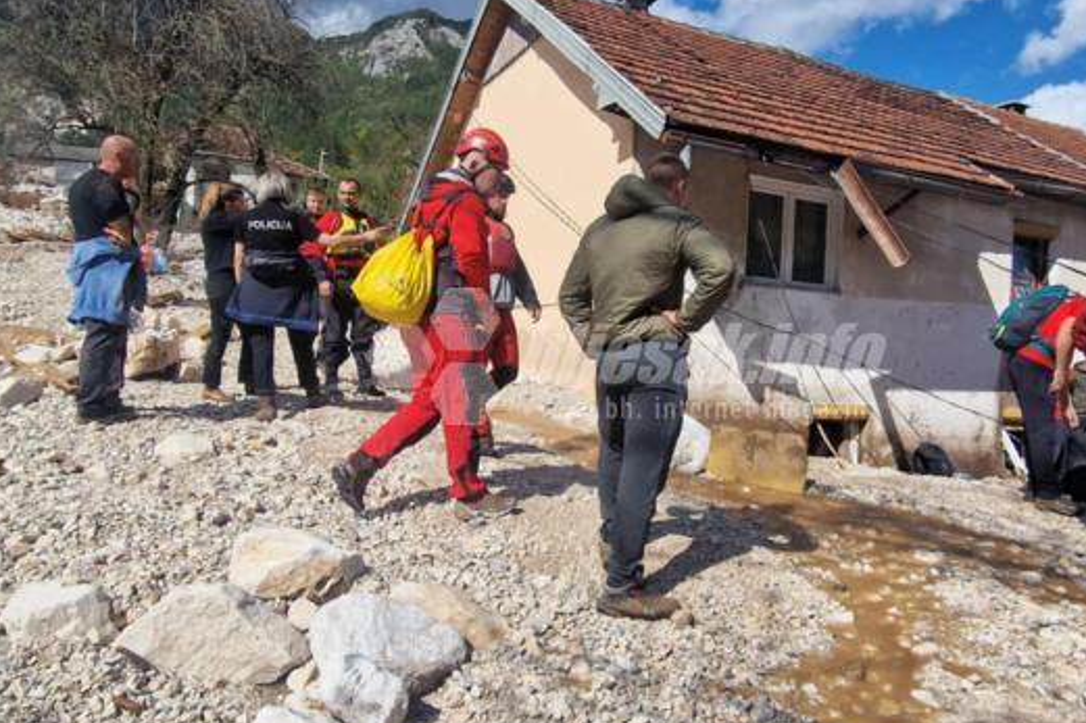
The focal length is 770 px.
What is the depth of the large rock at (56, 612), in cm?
245.9
